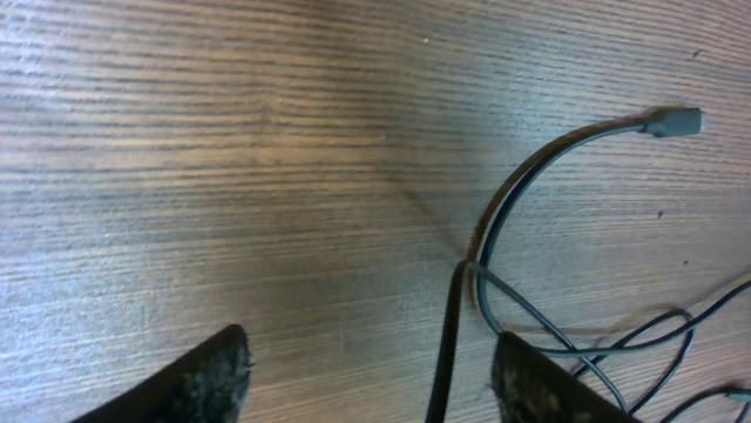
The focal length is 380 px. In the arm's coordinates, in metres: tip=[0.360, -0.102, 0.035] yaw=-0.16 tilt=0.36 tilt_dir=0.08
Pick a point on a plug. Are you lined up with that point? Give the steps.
Plug: pixel (671, 121)
Going straight down, the gripper lands at: (327, 259)
Error right in the picture ≈ 0.162 m
Error up in the picture ≈ 0.043 m
Picture right, in the arm's axes = (cos(yaw), sin(yaw)) = (cos(-0.16), sin(-0.16)) = (0.987, -0.159)
Picture up, in the arm's axes = (-sin(yaw), cos(yaw)) = (0.159, 0.987)
Move = error right * picture right + error up * picture up = 0.162 * (0.987, -0.159) + 0.043 * (0.159, 0.987) = (0.167, 0.017) m
New position = tip + move = (0.360, -0.102) + (0.167, 0.017) = (0.527, -0.085) m
Length of the move = sqrt(0.167^2 + 0.017^2) = 0.168 m
Lined up (within 0.02 m)? 0.168 >= 0.02, so no
